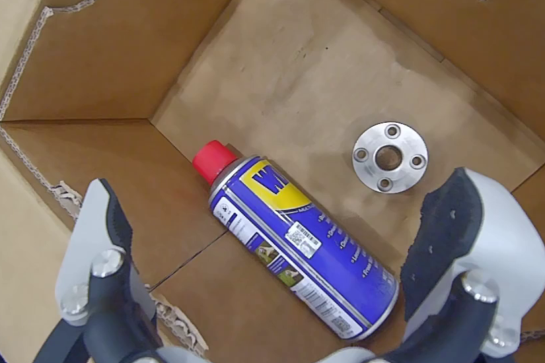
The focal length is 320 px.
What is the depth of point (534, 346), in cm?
13.3
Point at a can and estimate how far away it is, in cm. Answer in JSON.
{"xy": [303, 241], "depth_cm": 23.8}
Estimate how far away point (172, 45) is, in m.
0.273
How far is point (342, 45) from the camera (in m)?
0.266
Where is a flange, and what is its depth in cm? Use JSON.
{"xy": [391, 157], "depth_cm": 25.0}
